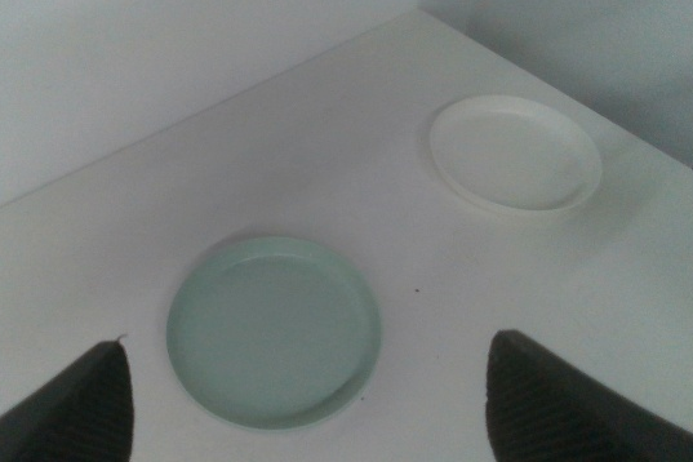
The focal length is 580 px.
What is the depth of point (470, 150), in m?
0.69
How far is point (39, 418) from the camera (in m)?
0.09
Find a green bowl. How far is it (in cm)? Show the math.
Position in the image: (272, 329)
Opposite edges: (167, 332), (380, 332)
Apparent span = 380 - 167 = 213 px
True span ≈ 19.1 cm
Distance from the camera = focal length × true span / apparent span = 580 × 19.1 / 213 = 52.0 cm
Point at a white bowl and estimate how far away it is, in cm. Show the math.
Position in the image: (512, 154)
Opposite edges: (430, 153), (598, 153)
Apparent span = 598 - 430 = 168 px
True span ≈ 18.8 cm
Distance from the camera = focal length × true span / apparent span = 580 × 18.8 / 168 = 64.9 cm
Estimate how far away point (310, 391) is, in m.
0.50
